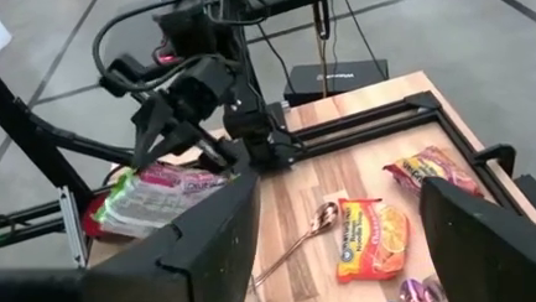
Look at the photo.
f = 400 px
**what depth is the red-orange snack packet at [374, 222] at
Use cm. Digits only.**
63.8

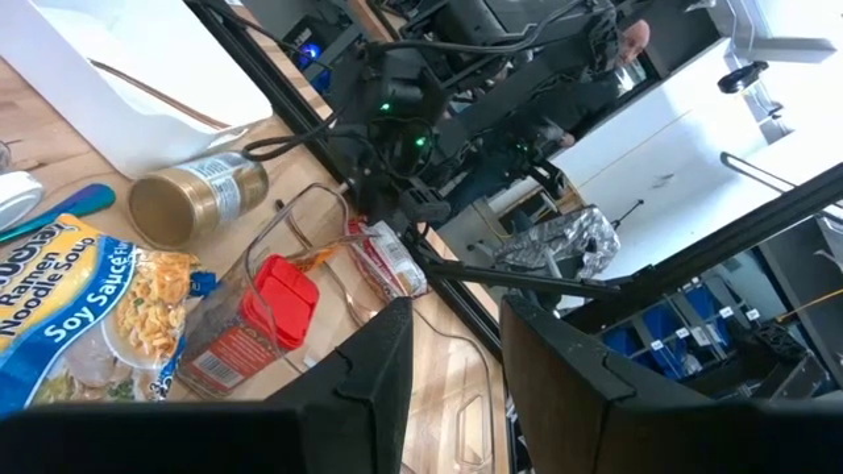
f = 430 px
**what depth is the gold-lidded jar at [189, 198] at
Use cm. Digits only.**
30.8

